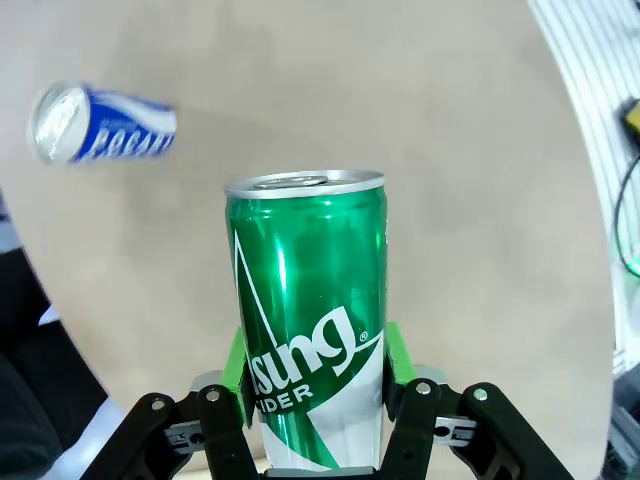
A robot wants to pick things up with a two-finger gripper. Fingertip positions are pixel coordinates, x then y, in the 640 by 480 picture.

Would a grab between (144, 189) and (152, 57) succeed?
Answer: No

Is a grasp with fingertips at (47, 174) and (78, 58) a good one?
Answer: Yes

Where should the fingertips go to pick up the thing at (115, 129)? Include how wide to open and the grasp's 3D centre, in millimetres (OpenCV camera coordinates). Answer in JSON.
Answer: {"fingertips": [[80, 178], [94, 72]], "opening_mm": 71, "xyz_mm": [-152, -80, 194]}

